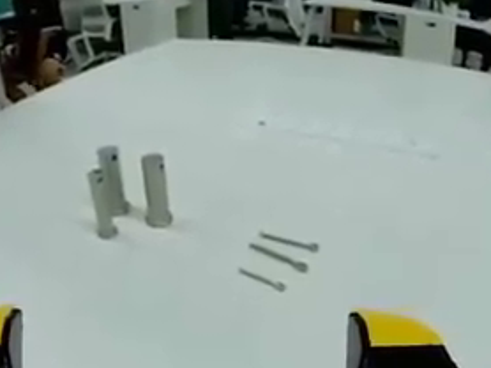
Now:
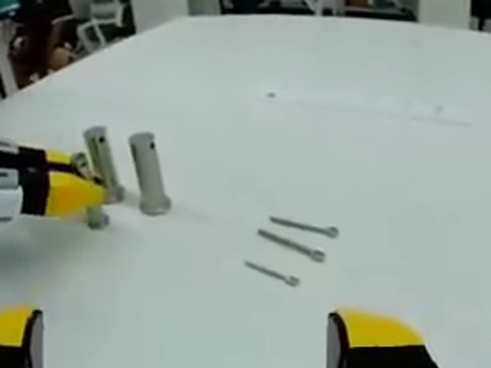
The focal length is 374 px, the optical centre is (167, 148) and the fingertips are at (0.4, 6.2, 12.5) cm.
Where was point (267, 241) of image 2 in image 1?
[257, 253]
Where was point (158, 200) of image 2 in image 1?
[161, 215]
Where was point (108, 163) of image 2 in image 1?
[118, 179]
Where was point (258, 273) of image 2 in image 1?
[249, 279]
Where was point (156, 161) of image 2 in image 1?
[163, 180]
